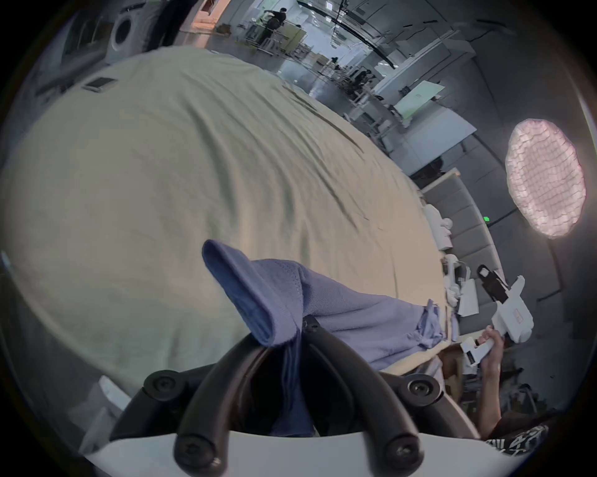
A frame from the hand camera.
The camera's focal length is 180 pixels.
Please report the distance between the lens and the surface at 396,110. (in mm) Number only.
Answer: 2625
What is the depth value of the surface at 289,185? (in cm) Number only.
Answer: 32.3
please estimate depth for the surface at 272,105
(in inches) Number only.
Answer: 17.5
